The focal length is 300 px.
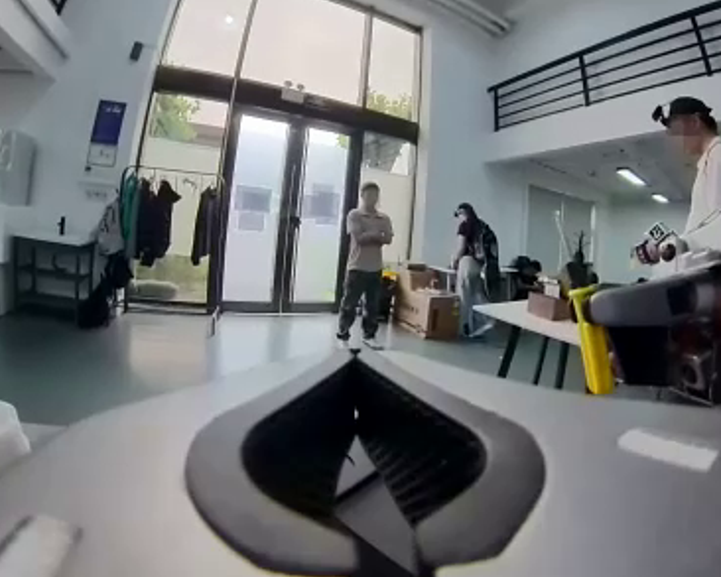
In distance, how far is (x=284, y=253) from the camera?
3392mm

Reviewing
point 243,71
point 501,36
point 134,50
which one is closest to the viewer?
point 134,50

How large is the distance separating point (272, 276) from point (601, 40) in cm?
505.9

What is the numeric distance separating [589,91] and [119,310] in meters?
5.917

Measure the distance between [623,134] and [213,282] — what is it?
4.792m

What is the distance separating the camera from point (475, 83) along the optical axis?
3.787m

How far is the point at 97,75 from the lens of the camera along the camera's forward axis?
1.787m

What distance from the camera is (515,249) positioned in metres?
4.758

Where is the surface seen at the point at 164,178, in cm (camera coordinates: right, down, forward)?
(-199.2, -101.1, 250.2)

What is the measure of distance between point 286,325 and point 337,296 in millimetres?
833

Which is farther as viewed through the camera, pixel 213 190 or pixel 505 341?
pixel 505 341

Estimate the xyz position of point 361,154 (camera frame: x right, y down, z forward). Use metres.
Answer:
(0.019, -1.700, 3.517)

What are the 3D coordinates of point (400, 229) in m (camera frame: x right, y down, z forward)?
(0.569, -0.809, 4.073)

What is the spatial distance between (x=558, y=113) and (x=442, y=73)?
69.36 inches

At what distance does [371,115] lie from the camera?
3428 mm

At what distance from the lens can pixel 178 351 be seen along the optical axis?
2248mm

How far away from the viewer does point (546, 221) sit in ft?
16.479

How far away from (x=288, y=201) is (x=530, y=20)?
4.640 meters

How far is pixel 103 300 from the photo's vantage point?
223.5 cm

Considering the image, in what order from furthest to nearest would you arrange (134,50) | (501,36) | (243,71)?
(501,36) > (243,71) > (134,50)

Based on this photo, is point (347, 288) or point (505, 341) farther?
point (505, 341)

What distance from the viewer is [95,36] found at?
1619mm

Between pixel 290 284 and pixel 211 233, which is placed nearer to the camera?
pixel 211 233
